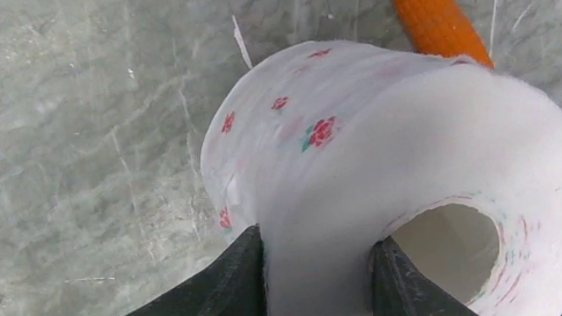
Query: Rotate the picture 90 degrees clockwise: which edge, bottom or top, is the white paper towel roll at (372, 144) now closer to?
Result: bottom
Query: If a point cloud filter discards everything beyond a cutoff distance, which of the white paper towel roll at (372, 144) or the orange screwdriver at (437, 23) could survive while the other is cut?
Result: the white paper towel roll
